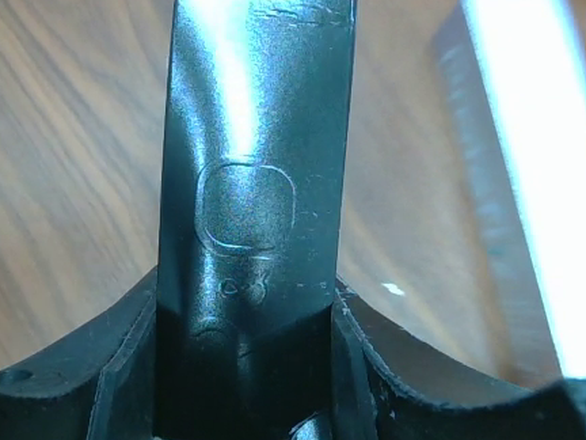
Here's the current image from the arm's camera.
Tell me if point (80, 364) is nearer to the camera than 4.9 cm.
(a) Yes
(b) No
b
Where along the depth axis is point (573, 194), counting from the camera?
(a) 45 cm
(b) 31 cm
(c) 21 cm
c
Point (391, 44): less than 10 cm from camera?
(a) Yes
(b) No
b
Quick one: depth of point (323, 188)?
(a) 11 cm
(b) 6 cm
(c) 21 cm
a
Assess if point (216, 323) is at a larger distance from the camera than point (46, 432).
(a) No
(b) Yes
b
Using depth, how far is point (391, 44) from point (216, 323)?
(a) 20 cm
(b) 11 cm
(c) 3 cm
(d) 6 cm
a
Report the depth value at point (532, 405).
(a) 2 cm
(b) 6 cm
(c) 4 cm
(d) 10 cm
c
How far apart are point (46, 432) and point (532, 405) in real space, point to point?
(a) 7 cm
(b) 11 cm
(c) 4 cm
c
